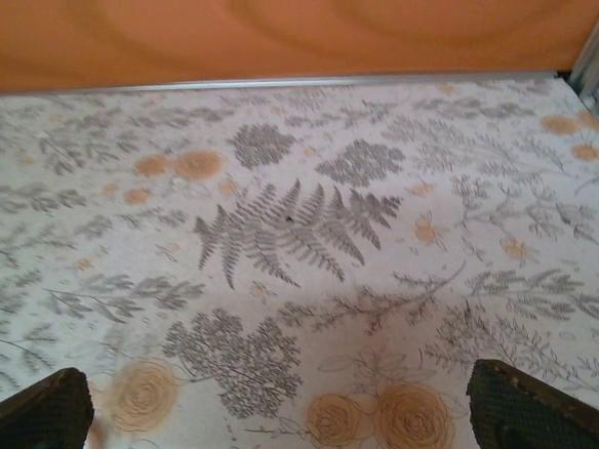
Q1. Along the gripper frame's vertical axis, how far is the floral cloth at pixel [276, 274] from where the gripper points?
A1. down by 6.2 cm

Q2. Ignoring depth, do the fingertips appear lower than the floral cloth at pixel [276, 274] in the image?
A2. yep

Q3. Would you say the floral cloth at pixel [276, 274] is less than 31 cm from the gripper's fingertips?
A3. yep

